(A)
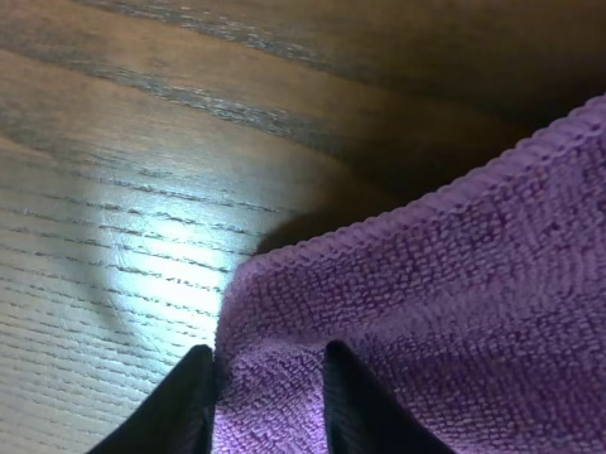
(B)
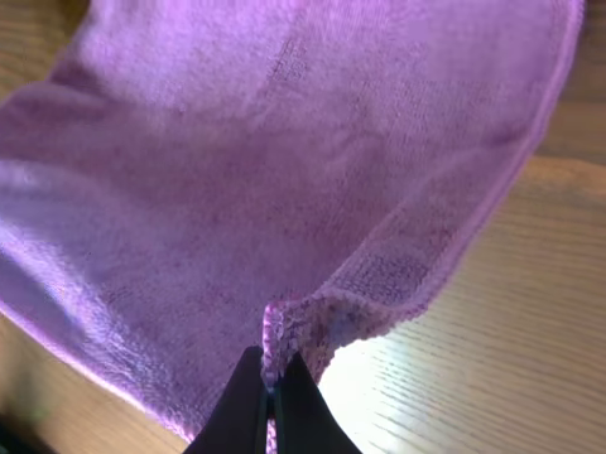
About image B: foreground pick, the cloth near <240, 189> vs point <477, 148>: Point <477, 148>.
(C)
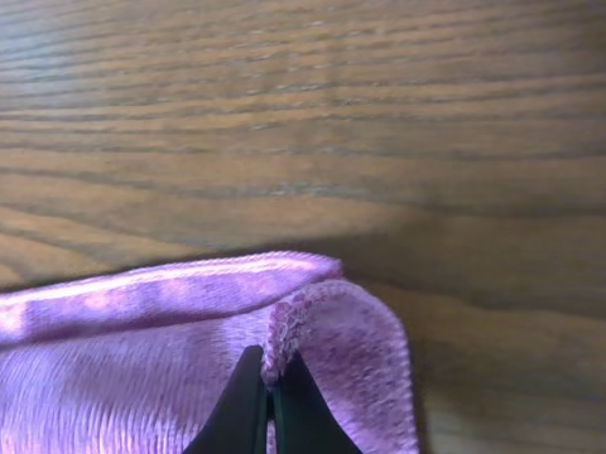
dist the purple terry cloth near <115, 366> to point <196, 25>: 13 cm.
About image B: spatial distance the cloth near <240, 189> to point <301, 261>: 6 cm.
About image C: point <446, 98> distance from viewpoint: 13 cm.
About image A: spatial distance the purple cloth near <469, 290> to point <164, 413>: 6 cm.
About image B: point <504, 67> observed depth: 20 cm.
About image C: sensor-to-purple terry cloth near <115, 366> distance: 13 cm.
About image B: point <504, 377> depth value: 23 cm.
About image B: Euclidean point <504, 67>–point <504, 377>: 16 cm.
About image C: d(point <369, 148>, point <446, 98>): 3 cm.
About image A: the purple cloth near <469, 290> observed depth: 9 cm.
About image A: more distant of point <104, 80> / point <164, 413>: Point <104, 80>.
